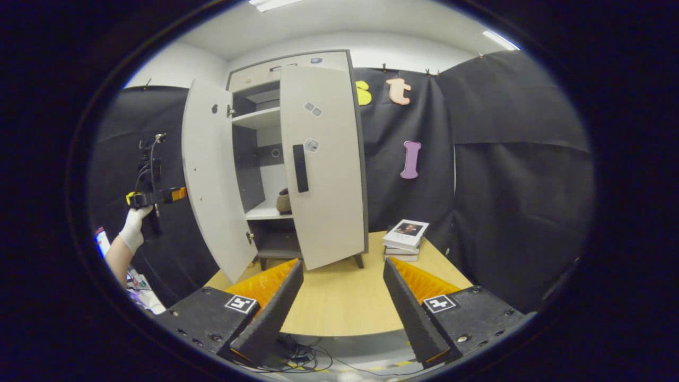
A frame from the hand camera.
### Is distance camera to the spot at x=320, y=245 smaller than 100 centimeters? Format: JSON
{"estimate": true}

### Where along the depth axis is the spot at x=398, y=296, counting from the camera in cm? Round it. Format: JSON
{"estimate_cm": 9}

### Let me know the depth of the spot at x=341, y=241. Answer in cm. Round it. Format: JSON
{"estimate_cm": 62}

### Compared with the spot at x=325, y=141, is the spot at x=374, y=163 closer to the camera? Format: JSON
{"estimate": false}

